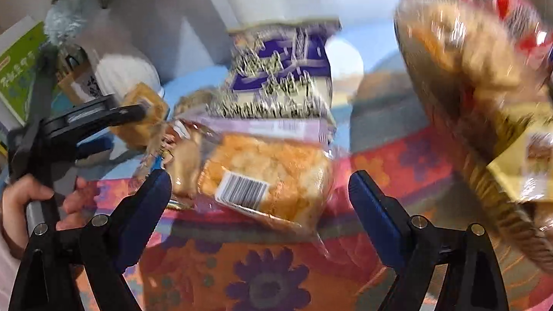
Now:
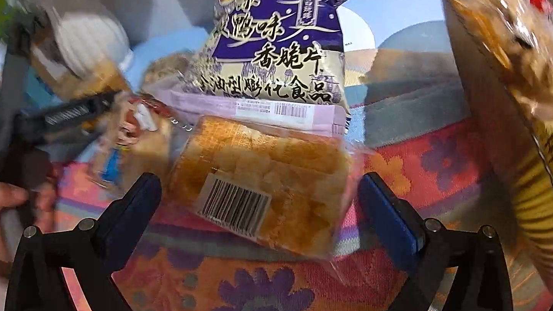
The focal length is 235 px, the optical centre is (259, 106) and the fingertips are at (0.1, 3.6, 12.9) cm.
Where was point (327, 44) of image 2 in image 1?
[315, 72]
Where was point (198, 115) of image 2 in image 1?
[221, 132]
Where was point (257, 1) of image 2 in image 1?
[261, 43]
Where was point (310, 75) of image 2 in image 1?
[303, 97]
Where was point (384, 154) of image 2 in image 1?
[367, 156]
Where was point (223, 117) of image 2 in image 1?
[238, 132]
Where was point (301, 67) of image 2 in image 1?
[296, 92]
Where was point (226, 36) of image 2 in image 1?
[240, 72]
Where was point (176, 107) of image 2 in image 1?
[205, 126]
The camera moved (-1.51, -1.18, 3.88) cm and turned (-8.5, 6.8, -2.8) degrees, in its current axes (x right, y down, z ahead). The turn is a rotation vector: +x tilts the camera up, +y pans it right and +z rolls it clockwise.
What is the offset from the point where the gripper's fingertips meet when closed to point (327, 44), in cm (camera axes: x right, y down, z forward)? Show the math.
In image 1: (315, 72)
Lens distortion: small
Corrected for the turn = (315, 72) rotated by (8.5, -6.8, 2.8) degrees = (290, 39)
Parallax in x = 290 - 327 = -37 px
Pixels from centre = 290 - 259 = 31 px
Depth = (focal length · move right - pixels from centre · move ahead) / parallax = (235 · (-1.51) - 31 · 3.88) / (-37) = (-354.85 - 120.28) / (-37) = -475.13 / (-37) = 12.8 cm
Right of the camera ≈ 3.9 cm
Down from the camera ≈ -3.6 cm
From the fingertips = (right, down, depth) - fingertips = (3.9, -3.6, 12.8) - (0.1, 3.6, 12.9) = (3.8, -7.2, -0.1) cm
Would the fingertips close on that exact spot? no
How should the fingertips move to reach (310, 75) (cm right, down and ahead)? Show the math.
In image 1: (303, 97)
Lens distortion: small
Corrected for the turn = (303, 97) rotated by (8.5, -6.8, 2.8) degrees = (276, 64)
Parallax in x = 276 - 310 = -34 px
Pixels from centre = 276 - 259 = 17 px
Depth = (focal length · move right - pixels from centre · move ahead) / parallax = (235 · (-1.51) - 17 · 3.88) / (-34) = (-354.85 - 65.96) / (-34) = -420.81 / (-34) = 12.4 cm
Right of the camera = (x - centre x) · depth / focal length = (310 - 259) · 12.4 / 235 = 2.7 cm
Down from the camera = (y - centre y) · depth / focal length = (75 - 106) · 12.4 / 235 = -1.6 cm
From the fingertips = (right, down, depth) - fingertips = (2.7, -1.6, 12.4) - (0.1, 3.6, 12.9) = (2.6, -5.2, -0.5) cm
Would the fingertips close on that exact spot? no
